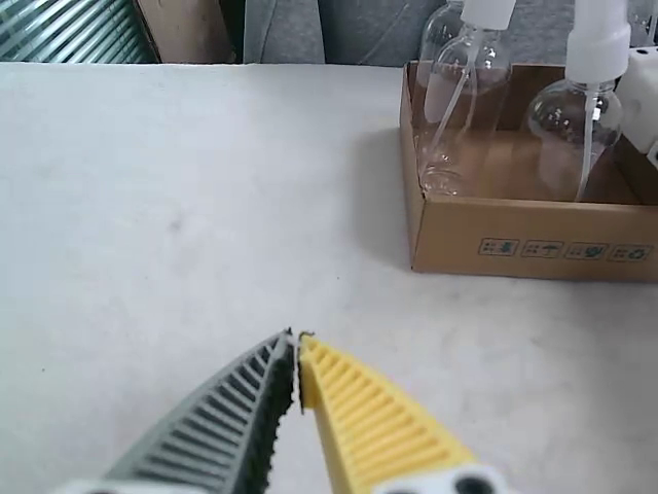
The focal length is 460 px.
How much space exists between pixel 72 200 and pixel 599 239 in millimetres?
318

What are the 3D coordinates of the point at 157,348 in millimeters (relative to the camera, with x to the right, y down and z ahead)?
(-86, 50, 233)

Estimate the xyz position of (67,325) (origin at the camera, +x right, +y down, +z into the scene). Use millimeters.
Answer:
(-137, 40, 243)

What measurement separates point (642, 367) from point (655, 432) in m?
0.032

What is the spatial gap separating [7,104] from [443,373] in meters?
0.423

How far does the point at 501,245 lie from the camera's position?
245mm

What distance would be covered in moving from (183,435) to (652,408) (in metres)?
0.213

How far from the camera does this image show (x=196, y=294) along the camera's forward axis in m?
0.256

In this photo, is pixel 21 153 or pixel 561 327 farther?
pixel 21 153

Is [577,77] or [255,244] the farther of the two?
[255,244]

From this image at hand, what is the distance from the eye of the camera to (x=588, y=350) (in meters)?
0.229

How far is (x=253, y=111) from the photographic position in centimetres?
39.0

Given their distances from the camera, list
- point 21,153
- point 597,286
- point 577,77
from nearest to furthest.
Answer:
1. point 577,77
2. point 597,286
3. point 21,153

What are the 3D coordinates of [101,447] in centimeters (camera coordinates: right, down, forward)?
(-9.8, 8.5, 19.9)

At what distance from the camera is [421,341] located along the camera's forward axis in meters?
0.234

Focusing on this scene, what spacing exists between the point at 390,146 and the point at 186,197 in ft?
0.503

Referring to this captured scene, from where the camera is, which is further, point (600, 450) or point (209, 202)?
point (209, 202)

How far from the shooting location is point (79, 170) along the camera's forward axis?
0.335m

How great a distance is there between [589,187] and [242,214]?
197mm

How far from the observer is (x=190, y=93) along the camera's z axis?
0.412m

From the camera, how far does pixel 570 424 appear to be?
204 mm

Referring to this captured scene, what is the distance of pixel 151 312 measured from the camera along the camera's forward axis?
0.248 m

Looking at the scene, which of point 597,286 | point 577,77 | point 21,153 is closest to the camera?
point 577,77
